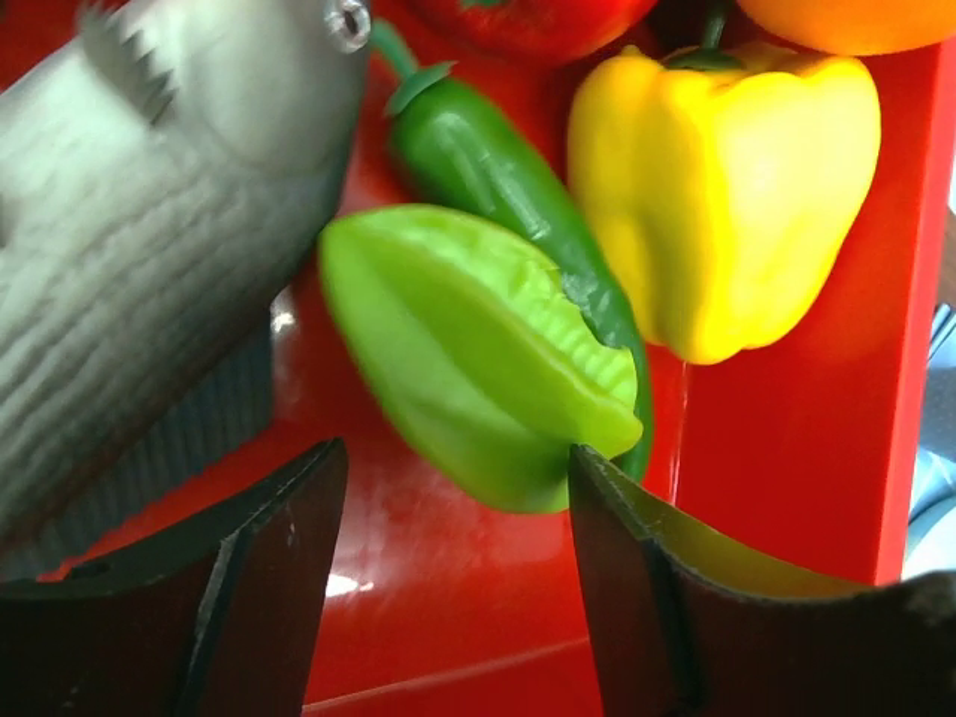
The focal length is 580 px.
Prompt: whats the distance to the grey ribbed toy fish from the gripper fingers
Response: 0.080 meters.

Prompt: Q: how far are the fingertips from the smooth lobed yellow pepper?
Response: 0.094 meters.

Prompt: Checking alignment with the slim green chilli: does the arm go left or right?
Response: Right.

